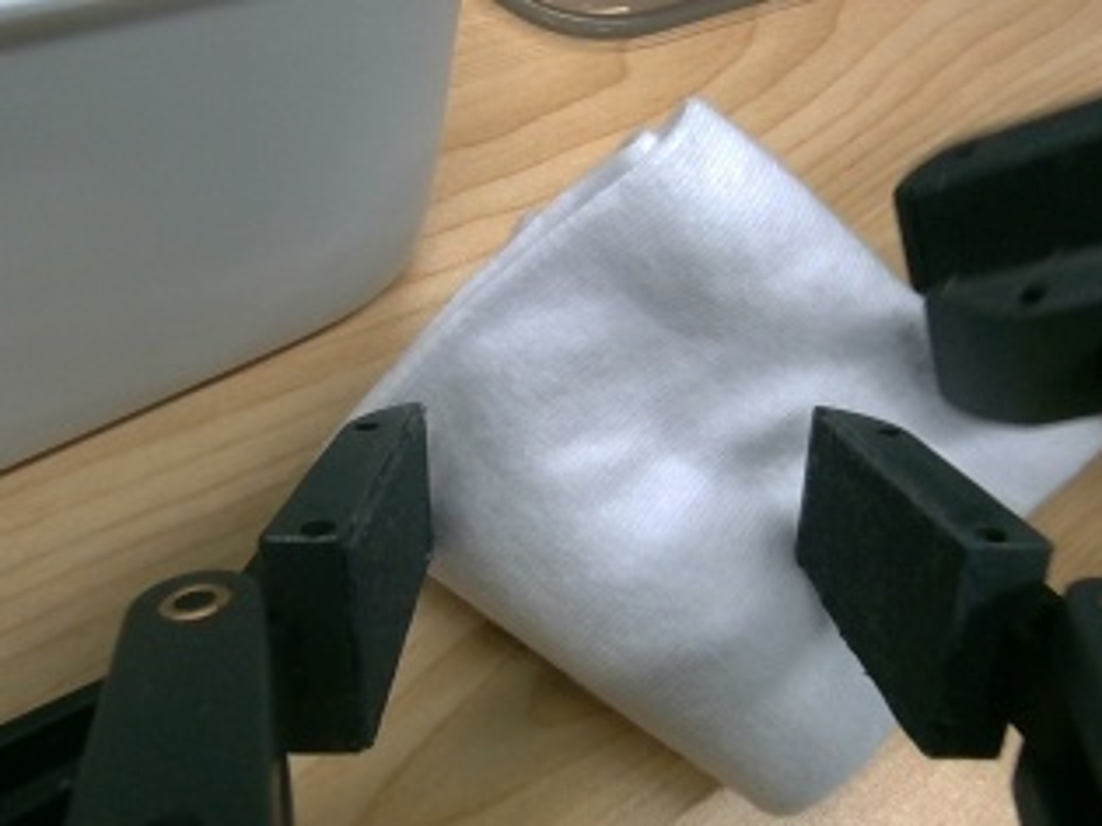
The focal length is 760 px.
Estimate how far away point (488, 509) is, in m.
0.136
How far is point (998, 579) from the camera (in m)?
0.075
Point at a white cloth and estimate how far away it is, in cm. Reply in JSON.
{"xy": [683, 309], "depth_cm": 14.8}
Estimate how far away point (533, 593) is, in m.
0.143
